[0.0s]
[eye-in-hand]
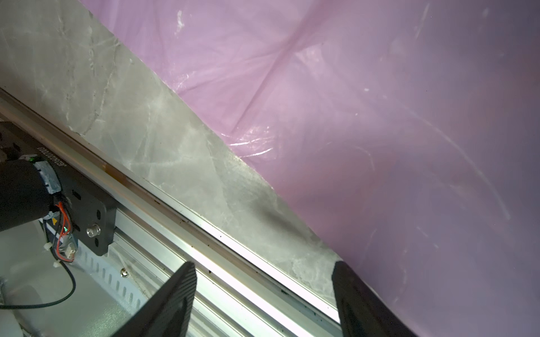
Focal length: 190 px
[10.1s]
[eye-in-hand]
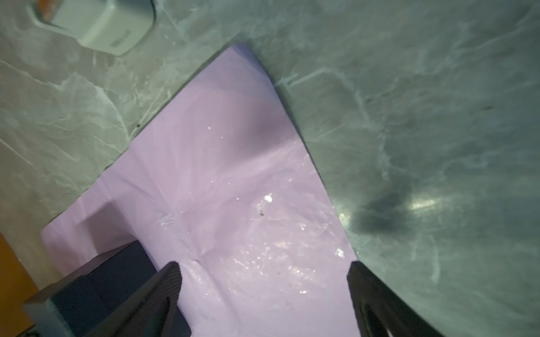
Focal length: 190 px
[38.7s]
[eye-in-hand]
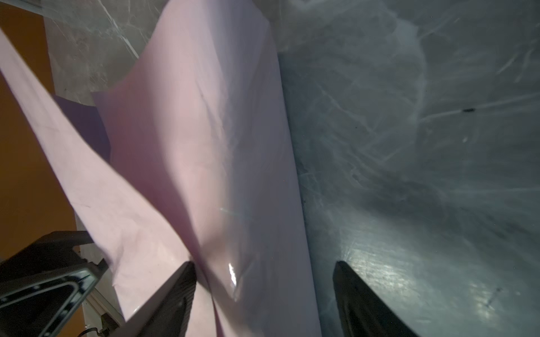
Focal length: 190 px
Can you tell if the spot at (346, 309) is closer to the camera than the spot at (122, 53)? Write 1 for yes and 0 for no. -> 1
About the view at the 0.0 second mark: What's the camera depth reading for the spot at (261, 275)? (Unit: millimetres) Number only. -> 147
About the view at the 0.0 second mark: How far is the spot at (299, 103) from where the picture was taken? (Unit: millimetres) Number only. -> 106
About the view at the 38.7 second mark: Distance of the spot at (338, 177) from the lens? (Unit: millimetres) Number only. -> 129
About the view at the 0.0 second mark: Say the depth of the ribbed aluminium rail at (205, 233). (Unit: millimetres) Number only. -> 155
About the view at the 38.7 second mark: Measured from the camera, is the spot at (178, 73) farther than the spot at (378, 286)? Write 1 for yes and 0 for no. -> 0
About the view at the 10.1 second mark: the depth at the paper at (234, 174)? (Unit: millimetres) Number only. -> 134
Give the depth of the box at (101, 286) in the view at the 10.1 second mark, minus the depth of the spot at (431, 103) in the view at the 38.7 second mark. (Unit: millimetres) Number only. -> 78
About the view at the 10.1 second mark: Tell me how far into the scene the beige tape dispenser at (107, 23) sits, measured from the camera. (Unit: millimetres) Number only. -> 111
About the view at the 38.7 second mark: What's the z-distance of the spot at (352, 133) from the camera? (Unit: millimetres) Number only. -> 122
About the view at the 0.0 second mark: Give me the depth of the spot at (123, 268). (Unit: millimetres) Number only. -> 200
